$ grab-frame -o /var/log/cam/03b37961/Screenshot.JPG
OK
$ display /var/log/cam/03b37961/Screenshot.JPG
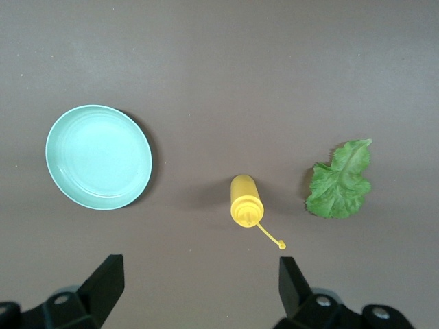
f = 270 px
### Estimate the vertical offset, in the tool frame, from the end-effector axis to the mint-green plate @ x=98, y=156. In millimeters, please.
up 37

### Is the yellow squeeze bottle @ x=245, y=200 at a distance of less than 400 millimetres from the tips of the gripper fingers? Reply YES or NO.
YES

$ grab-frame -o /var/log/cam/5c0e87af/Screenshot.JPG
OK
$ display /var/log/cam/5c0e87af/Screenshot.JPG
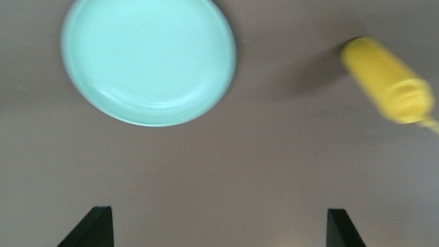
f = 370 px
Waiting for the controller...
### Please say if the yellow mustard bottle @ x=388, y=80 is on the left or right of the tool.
right

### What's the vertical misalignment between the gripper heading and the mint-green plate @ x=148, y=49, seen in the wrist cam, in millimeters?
up 68

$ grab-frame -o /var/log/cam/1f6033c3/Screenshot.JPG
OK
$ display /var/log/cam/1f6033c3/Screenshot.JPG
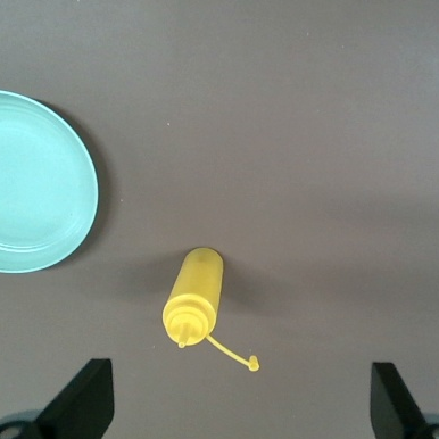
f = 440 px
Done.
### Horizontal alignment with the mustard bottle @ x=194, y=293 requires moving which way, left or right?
left

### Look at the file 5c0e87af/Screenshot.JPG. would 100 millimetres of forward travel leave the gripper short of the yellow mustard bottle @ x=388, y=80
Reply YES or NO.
YES

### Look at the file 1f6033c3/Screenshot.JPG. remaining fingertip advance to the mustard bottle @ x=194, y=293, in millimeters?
229

